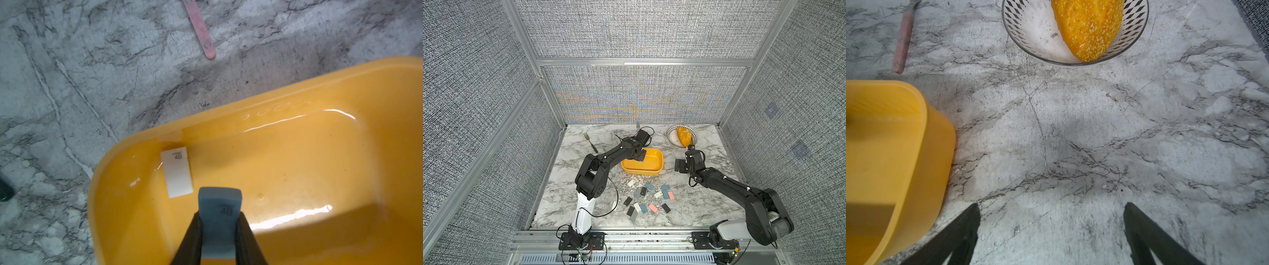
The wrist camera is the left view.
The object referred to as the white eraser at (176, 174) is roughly 0.044 m long.
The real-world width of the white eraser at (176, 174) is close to 0.025 m.
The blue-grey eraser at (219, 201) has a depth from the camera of 0.077 m.
